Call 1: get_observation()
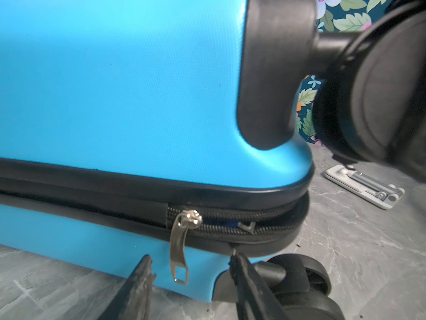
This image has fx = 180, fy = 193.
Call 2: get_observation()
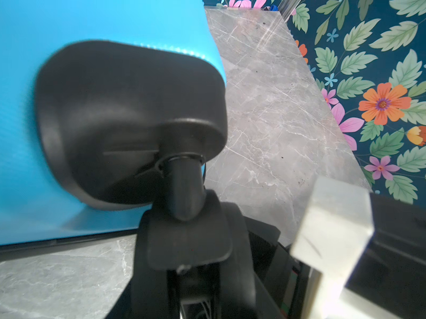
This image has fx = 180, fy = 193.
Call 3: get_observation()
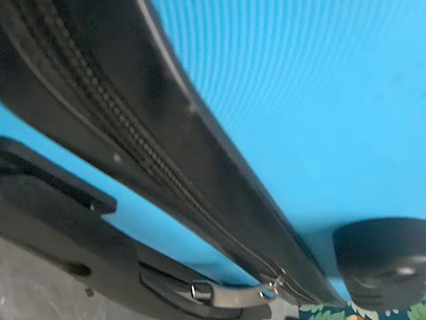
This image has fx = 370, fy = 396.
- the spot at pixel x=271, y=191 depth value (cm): 8.7
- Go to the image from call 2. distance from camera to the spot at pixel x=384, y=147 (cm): 43.7
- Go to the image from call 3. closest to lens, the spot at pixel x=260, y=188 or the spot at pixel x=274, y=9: spot at pixel x=274, y=9
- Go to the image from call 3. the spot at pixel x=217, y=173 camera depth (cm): 7.5
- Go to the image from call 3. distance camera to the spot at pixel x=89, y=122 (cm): 6.8
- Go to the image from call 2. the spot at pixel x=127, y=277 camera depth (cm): 23.0
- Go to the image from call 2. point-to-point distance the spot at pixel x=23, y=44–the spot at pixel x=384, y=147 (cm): 59.0
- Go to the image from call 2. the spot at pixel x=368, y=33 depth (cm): 41.5
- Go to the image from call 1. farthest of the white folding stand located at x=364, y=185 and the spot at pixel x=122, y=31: white folding stand located at x=364, y=185
